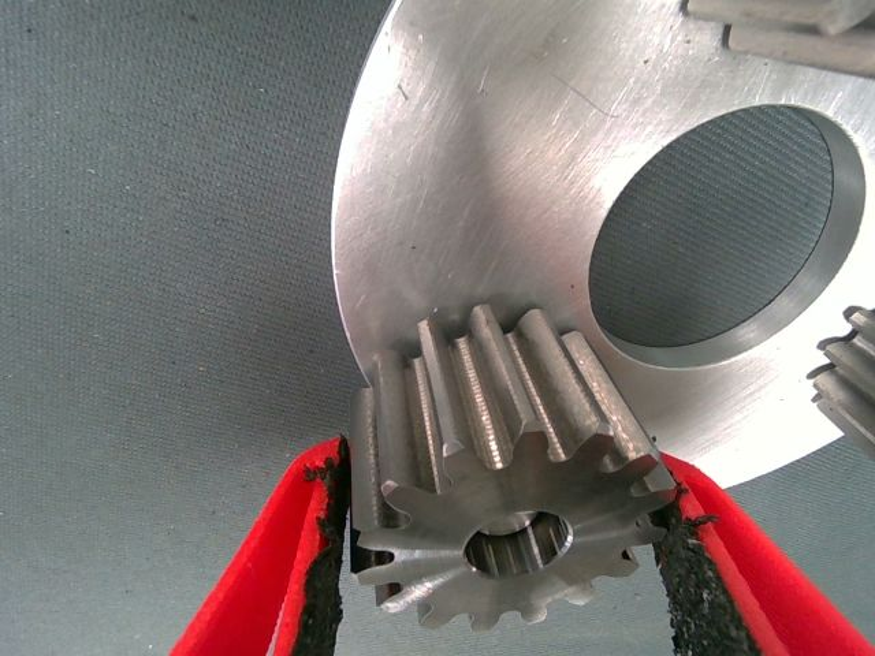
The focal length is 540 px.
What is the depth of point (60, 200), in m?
0.08
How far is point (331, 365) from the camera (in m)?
0.11
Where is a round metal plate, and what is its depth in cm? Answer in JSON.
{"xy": [506, 116], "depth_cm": 7.9}
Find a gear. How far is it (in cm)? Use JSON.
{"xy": [509, 477], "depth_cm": 7.2}
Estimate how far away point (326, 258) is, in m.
0.10
